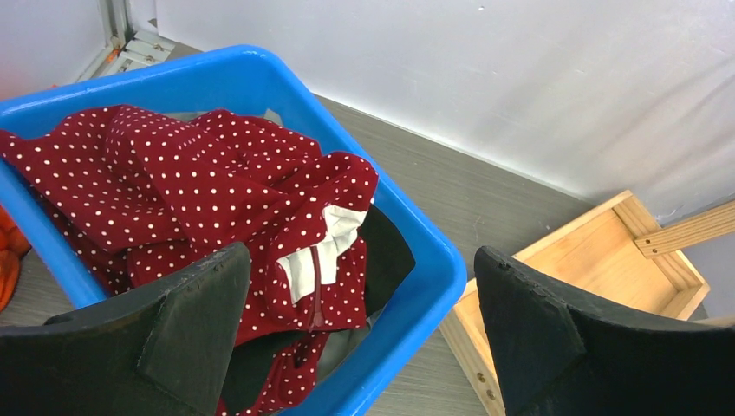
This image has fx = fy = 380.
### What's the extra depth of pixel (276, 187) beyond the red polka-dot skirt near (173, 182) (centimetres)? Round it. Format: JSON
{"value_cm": 4}

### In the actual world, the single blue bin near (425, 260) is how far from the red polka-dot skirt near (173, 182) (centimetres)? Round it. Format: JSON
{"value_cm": 27}

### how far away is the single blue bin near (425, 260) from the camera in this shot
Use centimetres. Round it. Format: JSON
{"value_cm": 43}

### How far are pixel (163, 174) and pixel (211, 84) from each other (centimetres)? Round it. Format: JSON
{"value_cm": 22}

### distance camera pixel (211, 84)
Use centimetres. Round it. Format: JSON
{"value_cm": 45}

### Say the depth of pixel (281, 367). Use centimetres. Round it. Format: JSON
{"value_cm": 32}

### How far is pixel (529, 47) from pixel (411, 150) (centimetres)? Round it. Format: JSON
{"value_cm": 24}

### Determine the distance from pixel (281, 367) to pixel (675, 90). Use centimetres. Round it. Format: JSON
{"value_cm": 71}

